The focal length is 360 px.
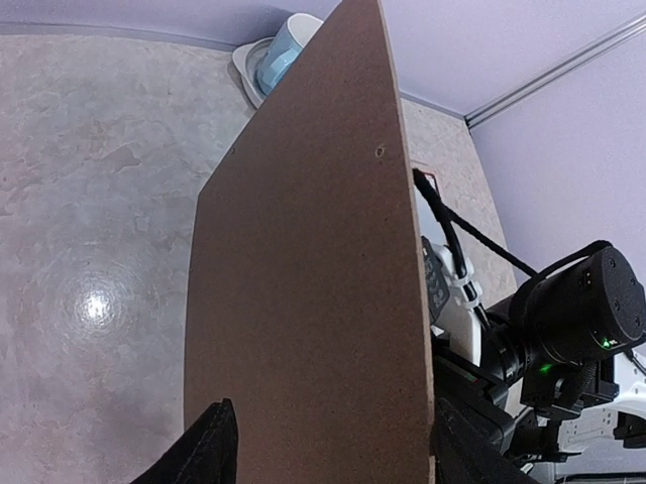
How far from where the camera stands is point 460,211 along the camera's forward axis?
680mm

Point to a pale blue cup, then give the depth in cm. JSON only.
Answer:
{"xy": [289, 45], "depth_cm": 37.4}

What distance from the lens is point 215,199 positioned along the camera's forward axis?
0.304 m

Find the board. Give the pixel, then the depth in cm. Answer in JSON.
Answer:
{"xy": [313, 303], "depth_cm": 13.8}

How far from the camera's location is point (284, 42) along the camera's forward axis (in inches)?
14.87

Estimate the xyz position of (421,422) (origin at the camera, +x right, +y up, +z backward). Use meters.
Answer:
(0.026, -0.048, -0.084)

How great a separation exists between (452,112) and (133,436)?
90.7cm

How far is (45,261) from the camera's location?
0.266 m

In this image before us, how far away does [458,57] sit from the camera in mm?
617

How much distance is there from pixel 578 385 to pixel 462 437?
0.633ft

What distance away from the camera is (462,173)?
73.8 cm

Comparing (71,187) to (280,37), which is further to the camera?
(280,37)

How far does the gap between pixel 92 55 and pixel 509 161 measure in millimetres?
909

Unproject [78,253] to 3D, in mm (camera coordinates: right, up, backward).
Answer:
(-237, -10, -287)

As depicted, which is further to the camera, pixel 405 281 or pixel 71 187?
pixel 71 187

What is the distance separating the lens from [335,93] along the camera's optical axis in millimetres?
150

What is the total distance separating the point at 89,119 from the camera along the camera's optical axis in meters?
0.324

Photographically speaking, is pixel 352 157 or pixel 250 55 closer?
pixel 352 157

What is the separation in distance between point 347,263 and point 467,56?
0.686 metres
